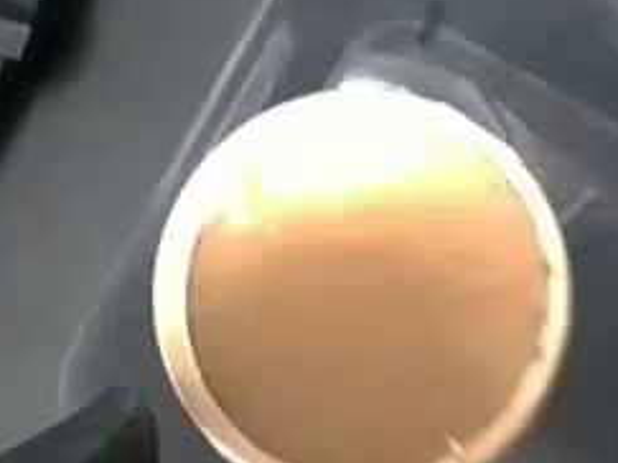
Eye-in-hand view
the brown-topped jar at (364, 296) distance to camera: 11.7 cm.
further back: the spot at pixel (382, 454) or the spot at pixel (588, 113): The spot at pixel (588, 113).
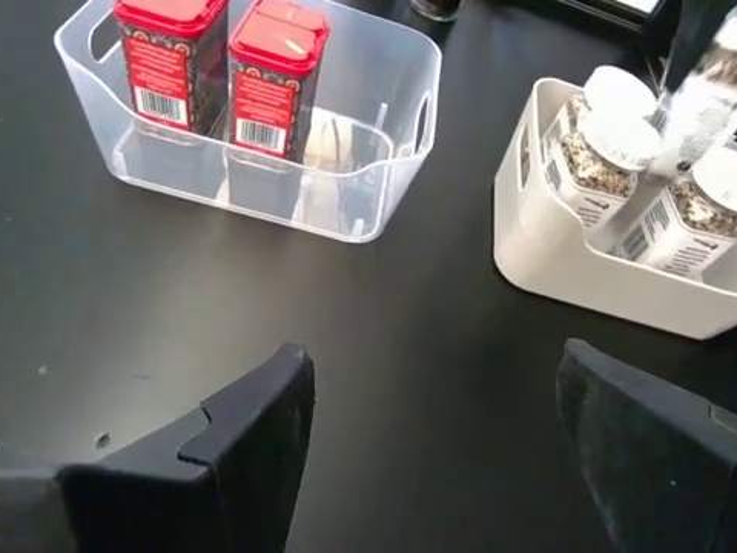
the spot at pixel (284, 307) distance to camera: 28.7 cm.
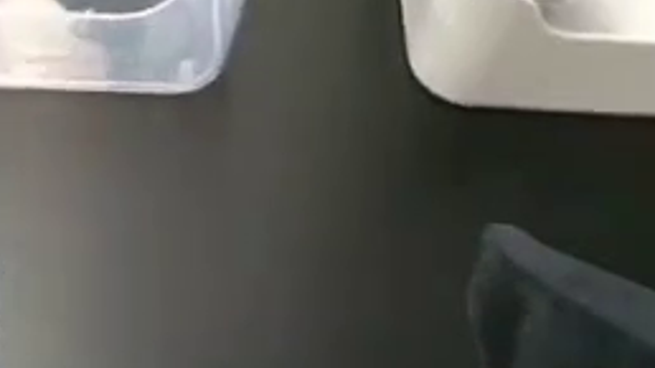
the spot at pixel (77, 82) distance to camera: 33.7 cm.
